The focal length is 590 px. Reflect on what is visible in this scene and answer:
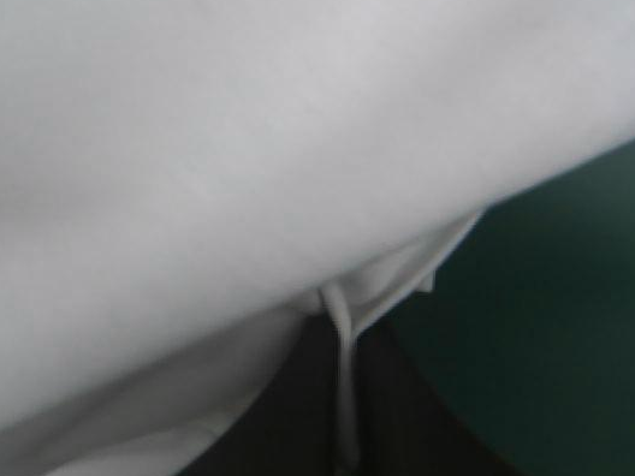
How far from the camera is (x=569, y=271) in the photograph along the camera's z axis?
0.122m

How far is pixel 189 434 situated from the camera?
0.136 metres

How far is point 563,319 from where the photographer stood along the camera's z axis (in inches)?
4.87

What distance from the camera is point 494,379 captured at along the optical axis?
5.18 inches

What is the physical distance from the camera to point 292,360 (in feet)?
0.327

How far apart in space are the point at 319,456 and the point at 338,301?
47 millimetres

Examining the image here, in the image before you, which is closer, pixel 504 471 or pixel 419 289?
pixel 504 471

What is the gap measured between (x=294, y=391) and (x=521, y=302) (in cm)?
6.0

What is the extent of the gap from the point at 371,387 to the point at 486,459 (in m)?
0.023

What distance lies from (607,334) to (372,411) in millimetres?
63

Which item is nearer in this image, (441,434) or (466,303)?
(441,434)

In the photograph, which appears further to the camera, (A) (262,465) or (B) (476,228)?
(B) (476,228)

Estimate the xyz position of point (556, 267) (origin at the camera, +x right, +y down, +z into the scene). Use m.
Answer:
(0.049, 0.006, 0.122)

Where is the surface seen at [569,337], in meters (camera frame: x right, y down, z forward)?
(0.053, 0.021, 0.125)

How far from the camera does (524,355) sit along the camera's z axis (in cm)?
12.8

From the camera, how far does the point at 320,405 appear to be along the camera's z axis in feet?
0.289

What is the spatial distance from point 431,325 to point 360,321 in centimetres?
2.4

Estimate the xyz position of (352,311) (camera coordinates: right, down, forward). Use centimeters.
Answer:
(0.7, 1.5, 12.2)

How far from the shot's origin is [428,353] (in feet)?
0.440

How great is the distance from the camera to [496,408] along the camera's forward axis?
0.440ft
